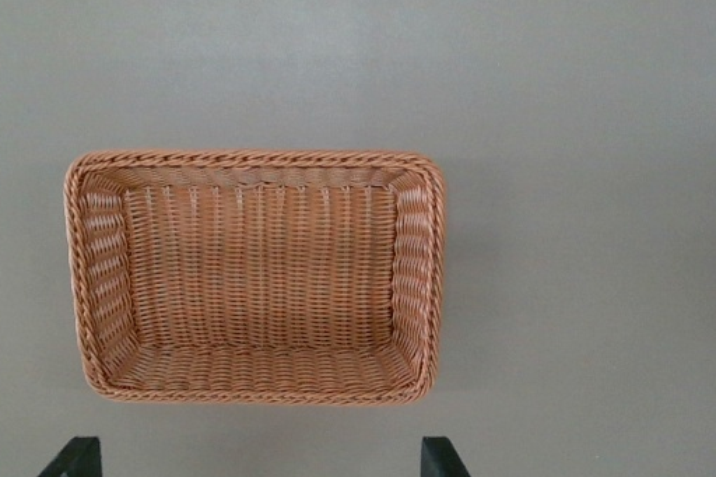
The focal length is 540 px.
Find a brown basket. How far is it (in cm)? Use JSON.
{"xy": [241, 276], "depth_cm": 55.5}
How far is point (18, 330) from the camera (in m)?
0.578
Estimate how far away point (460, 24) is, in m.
0.506
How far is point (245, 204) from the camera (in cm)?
54.0
